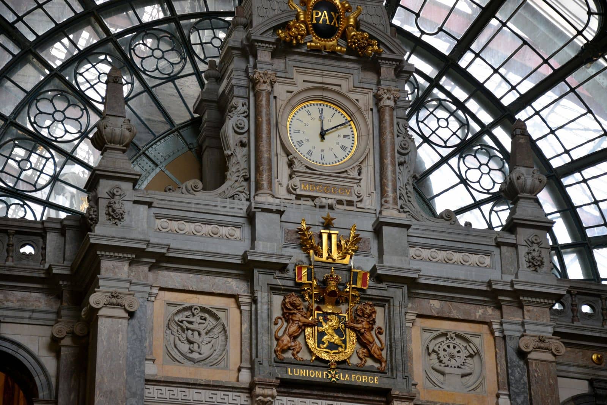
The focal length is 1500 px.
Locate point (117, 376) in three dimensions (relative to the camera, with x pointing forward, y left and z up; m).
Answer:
(28.28, 3.50, -3.27)

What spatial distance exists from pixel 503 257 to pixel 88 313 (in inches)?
348

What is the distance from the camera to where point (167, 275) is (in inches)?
1176

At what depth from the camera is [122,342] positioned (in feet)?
93.9

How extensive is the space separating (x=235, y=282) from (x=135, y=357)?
268 centimetres

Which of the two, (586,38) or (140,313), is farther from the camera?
(586,38)

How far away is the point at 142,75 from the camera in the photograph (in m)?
36.4

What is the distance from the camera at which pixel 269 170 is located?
3100cm

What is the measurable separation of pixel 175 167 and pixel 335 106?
4.89 metres

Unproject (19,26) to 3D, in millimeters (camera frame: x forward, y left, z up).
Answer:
(35625, 6725, 4170)

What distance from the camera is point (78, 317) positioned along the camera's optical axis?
30.0 m

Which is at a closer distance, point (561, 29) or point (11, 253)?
point (11, 253)

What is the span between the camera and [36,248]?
3045cm

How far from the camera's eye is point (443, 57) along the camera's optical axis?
38.5m

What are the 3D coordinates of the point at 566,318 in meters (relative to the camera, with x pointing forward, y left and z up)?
(32.75, -5.74, -2.53)

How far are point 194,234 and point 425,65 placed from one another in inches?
423

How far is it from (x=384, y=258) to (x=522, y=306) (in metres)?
3.18

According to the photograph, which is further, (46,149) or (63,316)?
(46,149)

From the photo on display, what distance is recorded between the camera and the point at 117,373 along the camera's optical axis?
2831 centimetres

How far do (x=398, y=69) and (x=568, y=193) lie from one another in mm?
7509

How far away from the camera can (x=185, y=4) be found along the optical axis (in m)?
37.3
